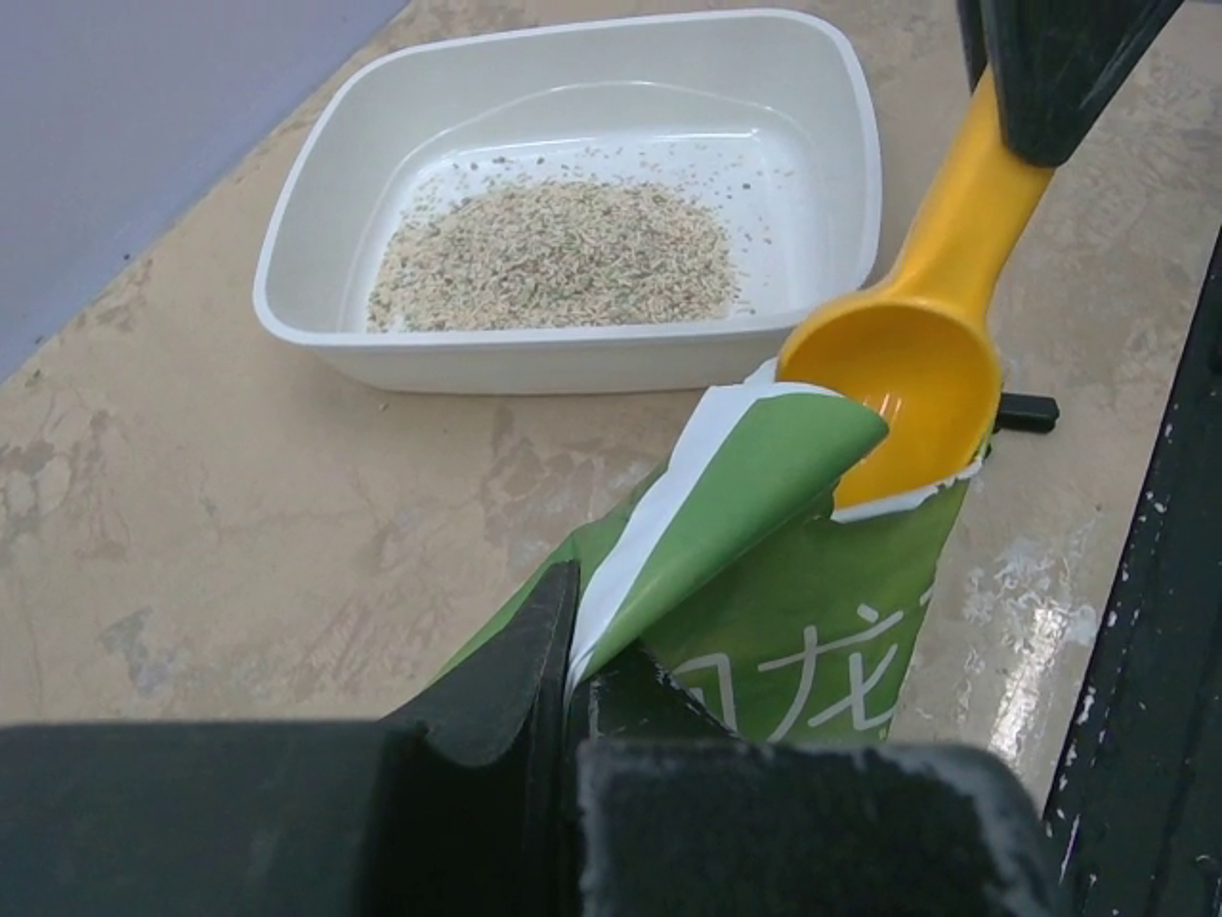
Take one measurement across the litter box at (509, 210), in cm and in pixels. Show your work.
Real size ≈ 35.9 cm
Edge pixels: (269, 224), (879, 190)
Apparent size = √((879 - 269)² + (224 - 190)²) = 611 px
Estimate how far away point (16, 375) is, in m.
0.542
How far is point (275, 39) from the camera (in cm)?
65.1
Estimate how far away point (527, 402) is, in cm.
45.8
